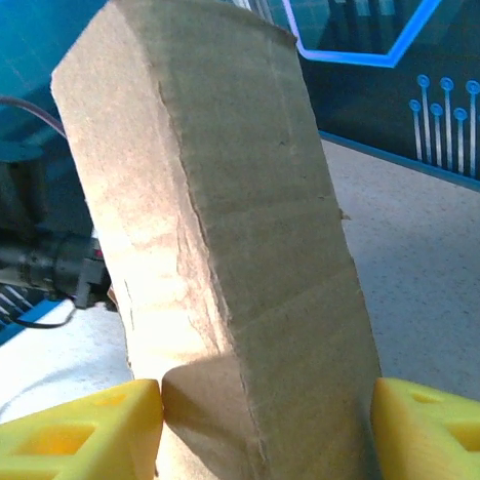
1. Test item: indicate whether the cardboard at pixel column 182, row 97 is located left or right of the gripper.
left
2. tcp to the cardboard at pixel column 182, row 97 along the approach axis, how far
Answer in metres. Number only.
0.016
